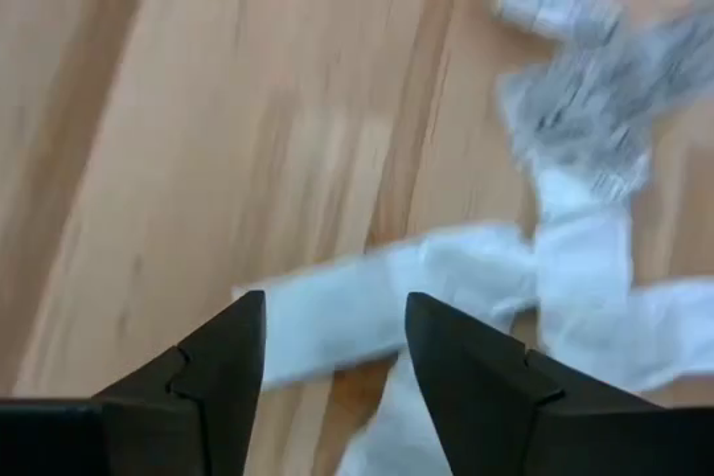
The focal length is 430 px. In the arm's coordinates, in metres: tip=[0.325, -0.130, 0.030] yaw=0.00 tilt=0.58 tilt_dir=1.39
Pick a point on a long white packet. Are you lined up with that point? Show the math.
Long white packet: at (372, 314)
Going straight down, the gripper lands at: (322, 319)
Offset right in the picture ~ 0.015 m
Offset up in the picture ~ 0.001 m
Picture right, in the arm's axes = (cos(yaw), sin(yaw)) = (cos(0.00), sin(0.00)) = (1.000, 0.000)
Picture up, in the arm's axes = (-sin(yaw), cos(yaw)) = (0.000, 1.000)
Move = offset right * picture right + offset up * picture up = 0.015 * (1.000, 0.000) + 0.001 * (0.000, 1.000) = (0.015, 0.001) m
New position = tip + move = (0.325, -0.130) + (0.015, 0.001) = (0.340, -0.129) m
Distance to move = sqrt(0.015**2 + 0.001**2) = 0.015 m
Lined up (within 0.02 m)? 0.015 < 0.02, so yes
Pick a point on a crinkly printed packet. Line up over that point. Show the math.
Crinkly printed packet: at (585, 98)
Going straight down, the gripper lands at: (322, 319)
Offset right in the picture ~ 0.079 m
Offset up in the picture ~ 0.065 m
Picture right, in the arm's axes = (cos(yaw), sin(yaw)) = (cos(0.00), sin(0.00)) = (1.000, 0.000)
Picture up, in the arm's axes = (-sin(yaw), cos(yaw)) = (0.000, 1.000)
Move = offset right * picture right + offset up * picture up = 0.079 * (1.000, 0.000) + 0.065 * (0.000, 1.000) = (0.079, 0.065) m
New position = tip + move = (0.325, -0.130) + (0.079, 0.065) = (0.404, -0.065) m
Distance to move = sqrt(0.079**2 + 0.065**2) = 0.102 m
Lined up to begin with (within 0.02 m)? 0.102 >= 0.02, so no
